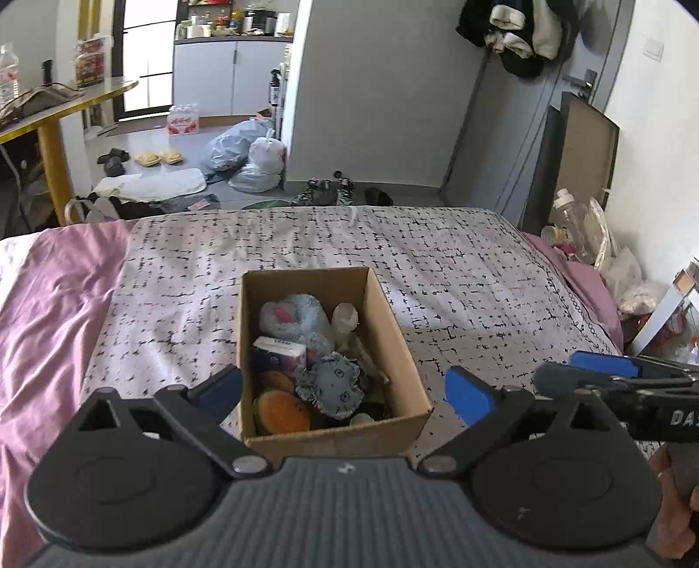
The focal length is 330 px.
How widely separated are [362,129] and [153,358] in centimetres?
147.9

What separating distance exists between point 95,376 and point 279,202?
51.91 inches

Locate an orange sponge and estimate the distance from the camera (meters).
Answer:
(282, 411), 0.294 meters

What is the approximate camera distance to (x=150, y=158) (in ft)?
5.50

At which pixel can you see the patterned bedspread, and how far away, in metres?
[459,270], 0.595 metres

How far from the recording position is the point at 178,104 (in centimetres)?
205.5

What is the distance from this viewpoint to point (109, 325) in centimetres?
38.3

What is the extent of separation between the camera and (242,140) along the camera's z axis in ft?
4.96

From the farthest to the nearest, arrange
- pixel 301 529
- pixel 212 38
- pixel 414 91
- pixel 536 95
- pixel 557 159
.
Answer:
pixel 212 38, pixel 414 91, pixel 536 95, pixel 557 159, pixel 301 529

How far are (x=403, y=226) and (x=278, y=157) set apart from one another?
3.573ft

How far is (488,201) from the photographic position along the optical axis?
1508 mm

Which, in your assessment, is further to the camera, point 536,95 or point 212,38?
point 212,38

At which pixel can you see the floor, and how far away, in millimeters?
(191, 156), 1786 millimeters

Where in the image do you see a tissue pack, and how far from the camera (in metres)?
(280, 354), 0.306 metres

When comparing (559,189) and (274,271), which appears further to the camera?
(559,189)

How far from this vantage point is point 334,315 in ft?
1.31

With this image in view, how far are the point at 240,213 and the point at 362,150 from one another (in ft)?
3.85

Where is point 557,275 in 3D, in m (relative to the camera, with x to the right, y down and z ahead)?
(0.489, -0.038, 0.632)

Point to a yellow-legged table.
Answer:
(57, 104)

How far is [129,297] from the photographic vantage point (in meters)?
0.42

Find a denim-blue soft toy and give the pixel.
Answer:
(334, 385)

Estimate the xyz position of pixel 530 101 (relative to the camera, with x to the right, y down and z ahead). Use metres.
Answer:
(0.836, -0.859, 1.106)

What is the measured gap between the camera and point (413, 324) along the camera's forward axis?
47.9cm
